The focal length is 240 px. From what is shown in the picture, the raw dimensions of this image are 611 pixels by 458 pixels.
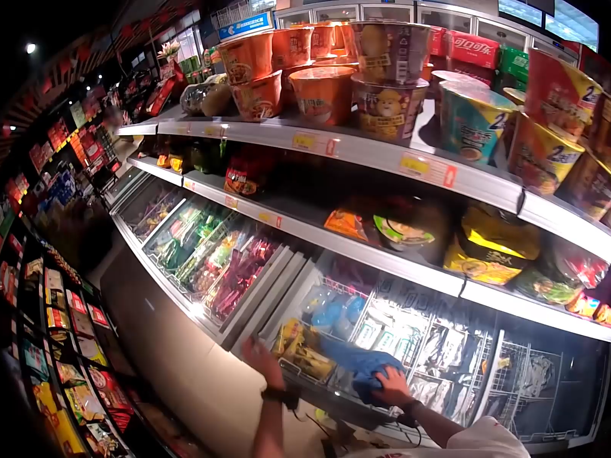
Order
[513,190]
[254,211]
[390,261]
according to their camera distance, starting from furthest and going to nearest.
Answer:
[254,211]
[390,261]
[513,190]

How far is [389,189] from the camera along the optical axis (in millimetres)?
682

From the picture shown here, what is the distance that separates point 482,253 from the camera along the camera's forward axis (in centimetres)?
38.9

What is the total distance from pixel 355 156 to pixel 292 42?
35.8cm

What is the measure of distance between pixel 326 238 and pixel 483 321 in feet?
2.76

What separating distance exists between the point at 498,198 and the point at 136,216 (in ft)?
7.96

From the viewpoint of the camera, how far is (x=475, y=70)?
1.798 feet

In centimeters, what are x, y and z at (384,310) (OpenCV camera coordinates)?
(34.7, 37.1, 97.1)

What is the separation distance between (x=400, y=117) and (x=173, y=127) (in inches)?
29.94

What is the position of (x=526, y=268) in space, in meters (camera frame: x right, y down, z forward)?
(0.520, 0.099, 0.369)

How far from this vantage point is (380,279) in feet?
3.44

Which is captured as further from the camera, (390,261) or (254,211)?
(254,211)

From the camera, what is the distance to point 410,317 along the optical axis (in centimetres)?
93.7

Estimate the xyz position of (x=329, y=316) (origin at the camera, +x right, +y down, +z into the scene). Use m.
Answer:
(0.106, 0.412, 1.044)

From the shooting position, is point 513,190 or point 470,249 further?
point 470,249

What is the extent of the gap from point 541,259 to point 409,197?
1.384 ft

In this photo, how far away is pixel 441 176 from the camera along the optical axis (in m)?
0.33

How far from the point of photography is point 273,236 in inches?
49.17

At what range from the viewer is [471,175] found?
30.0 cm

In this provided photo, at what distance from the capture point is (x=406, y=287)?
41.36 inches

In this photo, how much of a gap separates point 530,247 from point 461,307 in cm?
62.9

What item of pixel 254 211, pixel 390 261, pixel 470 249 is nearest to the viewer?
pixel 470 249
